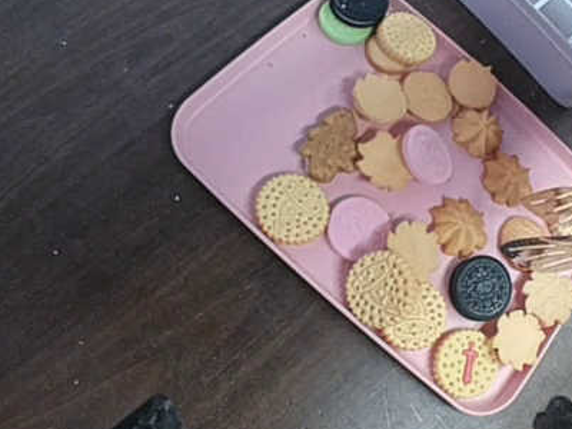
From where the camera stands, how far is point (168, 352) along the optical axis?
11.61 inches

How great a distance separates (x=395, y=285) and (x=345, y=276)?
35 millimetres

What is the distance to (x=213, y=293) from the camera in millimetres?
306

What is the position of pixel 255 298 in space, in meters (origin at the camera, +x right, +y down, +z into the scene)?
(-0.020, 0.054, 0.308)

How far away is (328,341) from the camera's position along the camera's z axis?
0.305 meters

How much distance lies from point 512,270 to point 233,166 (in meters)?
0.212

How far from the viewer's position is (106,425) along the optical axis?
0.918 feet

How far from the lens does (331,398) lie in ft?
0.971

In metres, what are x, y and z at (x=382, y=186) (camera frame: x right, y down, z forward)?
(0.065, -0.019, 0.318)

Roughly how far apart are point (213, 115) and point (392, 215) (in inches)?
5.63

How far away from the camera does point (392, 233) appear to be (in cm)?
30.9

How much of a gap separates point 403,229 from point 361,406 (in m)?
0.120

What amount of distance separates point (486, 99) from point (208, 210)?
22.3cm

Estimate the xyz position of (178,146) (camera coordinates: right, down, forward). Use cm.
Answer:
(-7.3, -4.5, 31.8)

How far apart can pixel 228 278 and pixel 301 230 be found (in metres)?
0.056

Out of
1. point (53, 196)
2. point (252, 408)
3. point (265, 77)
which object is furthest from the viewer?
point (265, 77)

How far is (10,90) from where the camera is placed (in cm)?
32.7

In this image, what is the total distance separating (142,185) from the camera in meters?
0.319

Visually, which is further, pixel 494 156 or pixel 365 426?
pixel 494 156

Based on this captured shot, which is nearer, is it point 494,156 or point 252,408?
point 252,408

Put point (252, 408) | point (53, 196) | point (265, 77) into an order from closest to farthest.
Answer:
point (252, 408), point (53, 196), point (265, 77)

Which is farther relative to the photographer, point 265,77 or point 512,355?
point 265,77

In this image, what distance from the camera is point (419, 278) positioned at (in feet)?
0.985
